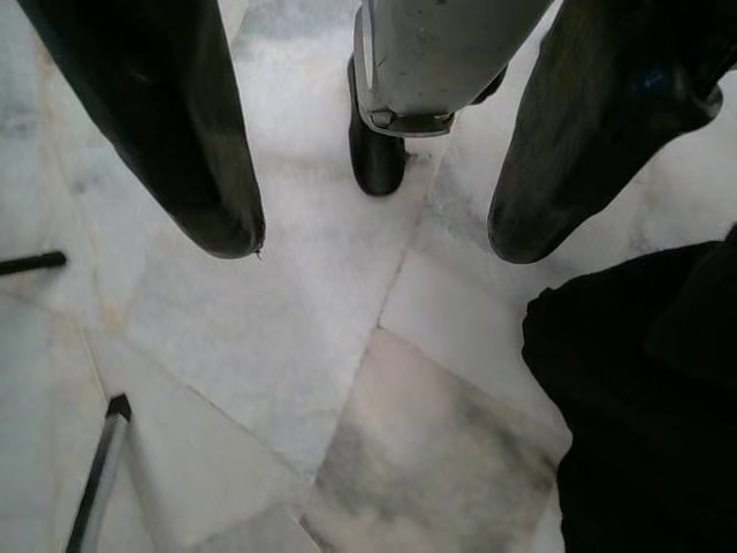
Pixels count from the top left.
(1) Pixel (310, 372) — depth? A rough figure will do.
Solution: Approx. 24 inches.
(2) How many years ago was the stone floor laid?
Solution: Can't tell from the photo
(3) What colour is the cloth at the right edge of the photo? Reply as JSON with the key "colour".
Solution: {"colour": "black"}
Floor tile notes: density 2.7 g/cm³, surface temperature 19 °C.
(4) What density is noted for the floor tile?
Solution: The noted density of the floor tile is 2.7 g/cm³.
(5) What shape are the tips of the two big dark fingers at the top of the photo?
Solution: Rounded
